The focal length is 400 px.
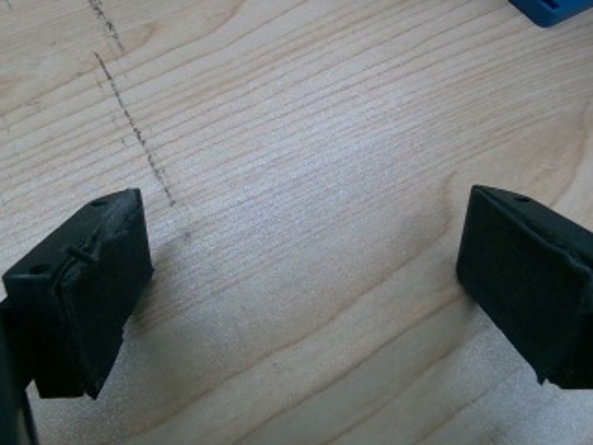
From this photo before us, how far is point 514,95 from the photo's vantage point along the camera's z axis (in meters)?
0.135

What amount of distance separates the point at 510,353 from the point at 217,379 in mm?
71

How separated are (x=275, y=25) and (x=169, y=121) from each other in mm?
54

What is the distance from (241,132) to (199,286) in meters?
0.050

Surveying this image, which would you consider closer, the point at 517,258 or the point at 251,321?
the point at 517,258

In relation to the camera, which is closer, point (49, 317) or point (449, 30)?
point (49, 317)

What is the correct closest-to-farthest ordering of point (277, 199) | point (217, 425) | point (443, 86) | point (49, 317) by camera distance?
point (49, 317) → point (217, 425) → point (277, 199) → point (443, 86)

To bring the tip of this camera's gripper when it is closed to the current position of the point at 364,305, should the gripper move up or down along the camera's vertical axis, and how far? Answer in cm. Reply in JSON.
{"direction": "down", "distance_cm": 2.6}

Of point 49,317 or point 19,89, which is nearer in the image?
point 49,317

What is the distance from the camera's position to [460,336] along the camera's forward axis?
101mm

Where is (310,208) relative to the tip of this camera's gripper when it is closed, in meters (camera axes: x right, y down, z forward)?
(0.004, 0.001, 0.007)

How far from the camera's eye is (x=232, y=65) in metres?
0.136

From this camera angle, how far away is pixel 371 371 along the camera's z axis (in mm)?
97

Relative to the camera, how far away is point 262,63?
0.136 meters

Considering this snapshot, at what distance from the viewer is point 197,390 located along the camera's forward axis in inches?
3.67

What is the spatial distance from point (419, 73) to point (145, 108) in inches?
3.60

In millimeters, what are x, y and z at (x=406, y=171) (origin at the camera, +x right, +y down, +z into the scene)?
(33, -15, 121)

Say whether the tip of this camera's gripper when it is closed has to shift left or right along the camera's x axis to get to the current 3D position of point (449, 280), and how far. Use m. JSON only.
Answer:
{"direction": "right", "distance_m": 0.040}

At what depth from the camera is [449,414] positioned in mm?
94

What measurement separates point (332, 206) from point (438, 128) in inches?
1.74

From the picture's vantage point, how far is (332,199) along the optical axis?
0.380 feet

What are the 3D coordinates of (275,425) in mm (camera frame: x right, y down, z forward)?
(-5, 46, 91)

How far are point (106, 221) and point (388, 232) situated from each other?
0.236 feet

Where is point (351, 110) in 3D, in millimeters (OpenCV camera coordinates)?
(17, -36, 129)

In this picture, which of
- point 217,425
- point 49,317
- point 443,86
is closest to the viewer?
point 49,317

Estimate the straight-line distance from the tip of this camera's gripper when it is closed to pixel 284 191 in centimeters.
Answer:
1.0

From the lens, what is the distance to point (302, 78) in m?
0.134
